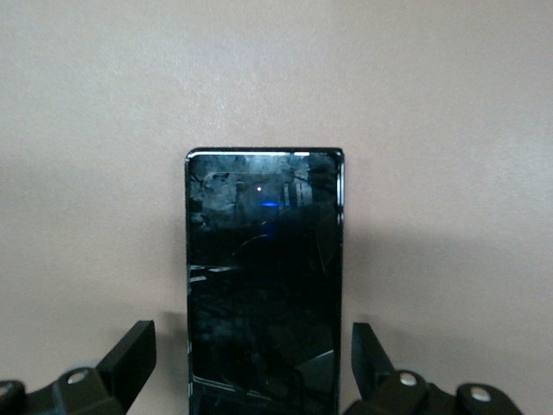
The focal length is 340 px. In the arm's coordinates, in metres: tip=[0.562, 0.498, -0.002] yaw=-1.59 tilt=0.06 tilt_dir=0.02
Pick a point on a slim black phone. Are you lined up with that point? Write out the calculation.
Slim black phone: at (263, 285)
Going straight down, the gripper lands at: (256, 330)
Gap right in the image ≈ 0.005 m
Gap up in the image ≈ 0.025 m
Image right, in the arm's axes = (cos(yaw), sin(yaw)) = (cos(-1.59), sin(-1.59)) = (-0.019, -1.000)
Image up, in the arm's axes = (-sin(yaw), cos(yaw)) = (1.000, -0.019)
Move = gap right × image right + gap up × image up = 0.005 × (-0.019, -1.000) + 0.025 × (1.000, -0.019) = (0.025, -0.005) m
New position = tip + move = (0.562, 0.498) + (0.025, -0.005) = (0.587, 0.493) m
Distance to move = √(0.025² + (-0.005)²) = 0.025 m
Lined up (within 0.02 m)? 0.025 ≥ 0.02, so no
